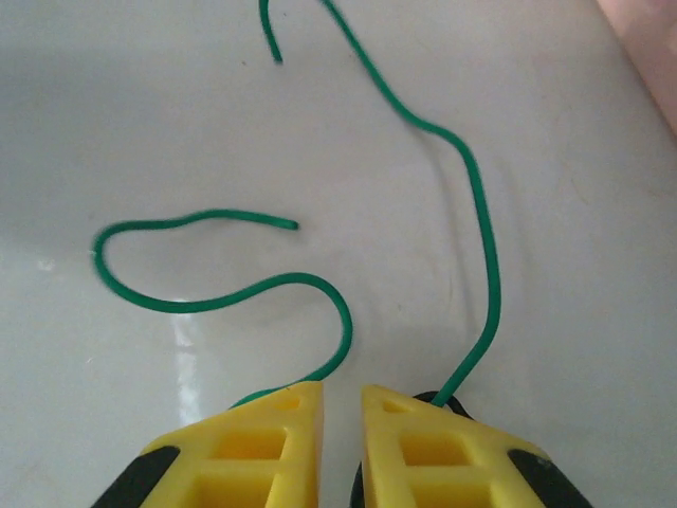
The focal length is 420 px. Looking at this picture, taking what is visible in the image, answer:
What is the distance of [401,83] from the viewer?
141mm

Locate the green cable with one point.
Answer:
(483, 222)

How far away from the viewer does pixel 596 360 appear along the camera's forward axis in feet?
0.36

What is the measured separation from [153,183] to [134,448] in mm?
87

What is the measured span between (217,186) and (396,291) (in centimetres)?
7.1

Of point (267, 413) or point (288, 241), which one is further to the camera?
point (288, 241)

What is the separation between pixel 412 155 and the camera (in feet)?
0.44

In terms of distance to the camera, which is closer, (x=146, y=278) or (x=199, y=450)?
(x=199, y=450)

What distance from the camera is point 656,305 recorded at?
11.1 cm

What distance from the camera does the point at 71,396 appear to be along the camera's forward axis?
0.434ft

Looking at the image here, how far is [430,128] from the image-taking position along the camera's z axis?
13.5 cm

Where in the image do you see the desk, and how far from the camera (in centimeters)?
(128,127), 15.6 centimeters

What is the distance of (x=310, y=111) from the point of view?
144 mm

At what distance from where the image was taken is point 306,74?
0.486 ft

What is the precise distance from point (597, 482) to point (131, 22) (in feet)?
0.73

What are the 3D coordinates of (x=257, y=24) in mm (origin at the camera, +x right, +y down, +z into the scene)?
(-30, -88, 158)

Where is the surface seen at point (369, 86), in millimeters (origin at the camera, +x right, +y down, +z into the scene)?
(11, -58, 143)

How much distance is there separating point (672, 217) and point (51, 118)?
21.8cm

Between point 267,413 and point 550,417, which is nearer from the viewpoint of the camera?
point 267,413
